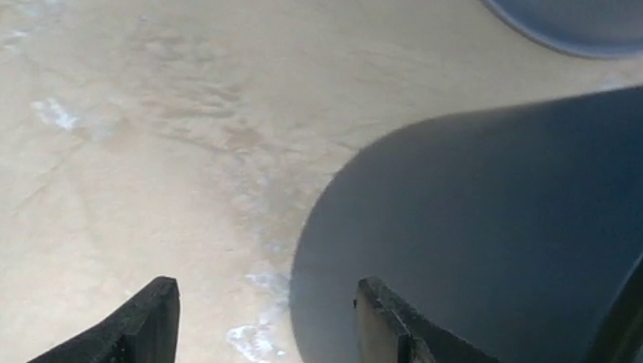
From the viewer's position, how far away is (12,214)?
30.9 centimetres

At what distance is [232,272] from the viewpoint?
34.2 cm

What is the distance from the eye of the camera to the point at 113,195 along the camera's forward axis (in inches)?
12.71

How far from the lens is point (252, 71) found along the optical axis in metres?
0.341

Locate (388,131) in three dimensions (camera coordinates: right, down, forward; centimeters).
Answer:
(4.0, -3.0, 36.4)

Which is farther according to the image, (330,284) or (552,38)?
(552,38)

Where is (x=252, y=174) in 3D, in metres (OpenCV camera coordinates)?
(-0.042, -0.004, 0.343)

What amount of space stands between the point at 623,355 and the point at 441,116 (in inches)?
9.95

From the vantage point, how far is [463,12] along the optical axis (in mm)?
373

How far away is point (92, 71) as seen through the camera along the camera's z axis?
317 mm

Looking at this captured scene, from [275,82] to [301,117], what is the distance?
2.6 cm

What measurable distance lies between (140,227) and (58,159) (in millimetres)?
59

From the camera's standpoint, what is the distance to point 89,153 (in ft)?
1.045

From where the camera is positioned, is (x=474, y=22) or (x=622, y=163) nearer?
(x=622, y=163)

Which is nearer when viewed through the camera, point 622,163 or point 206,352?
point 622,163

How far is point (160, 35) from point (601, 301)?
0.874ft

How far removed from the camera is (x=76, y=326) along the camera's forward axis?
1.050 feet

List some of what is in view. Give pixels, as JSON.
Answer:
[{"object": "dark grey container", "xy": [499, 209]}]
